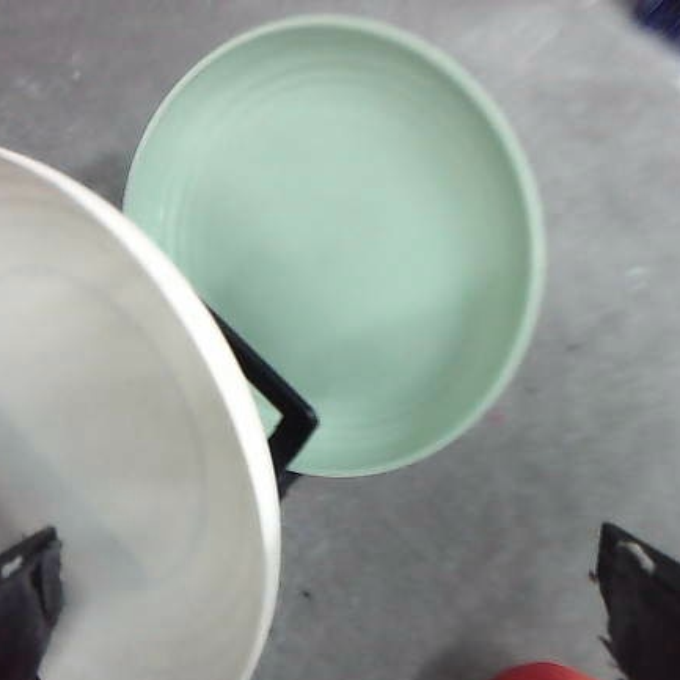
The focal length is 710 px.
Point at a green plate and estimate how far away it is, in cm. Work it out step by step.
Pixel: (336, 187)
Opposite edges: (233, 41), (478, 415)
Size in the image = sqrt((478 - 233)^2 + (415 - 41)^2) = 447 px
Physical size ≈ 19.9 cm
Distance from the camera = focal length * physical size / size in the image = 710 * 19.9 / 447 = 31.6 cm
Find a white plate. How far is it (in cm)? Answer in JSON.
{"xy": [30, 376], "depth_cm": 25.9}
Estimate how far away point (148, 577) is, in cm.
25.5
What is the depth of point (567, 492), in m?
0.42
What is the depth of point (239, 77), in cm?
33.4
